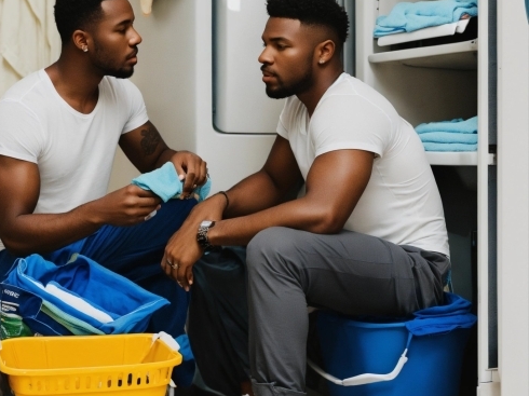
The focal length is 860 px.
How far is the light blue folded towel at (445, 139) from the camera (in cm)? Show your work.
Edge pixels: (419, 137), (477, 138)
Real size ≈ 14.6 cm
Size in the image = √((477 - 419)² + (138 - 137)²) = 58 px
Distance from the camera = focal length · real size / size in the image = 860 · 14.6 / 58 = 216.5 cm
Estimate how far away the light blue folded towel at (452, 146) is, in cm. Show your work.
Edge pixels: (423, 146), (477, 147)
Real size ≈ 13.4 cm
Size in the image = √((477 - 423)² + (147 - 146)²) = 54 px
Distance from the camera = focal length · real size / size in the image = 860 · 13.4 / 54 = 213.4 cm
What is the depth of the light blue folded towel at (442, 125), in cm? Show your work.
Edge pixels: (416, 126), (477, 125)
Real size ≈ 15.6 cm
Size in the image = √((477 - 416)² + (126 - 125)²) = 61 px
Distance from the camera = focal length · real size / size in the image = 860 · 15.6 / 61 = 219.9 cm
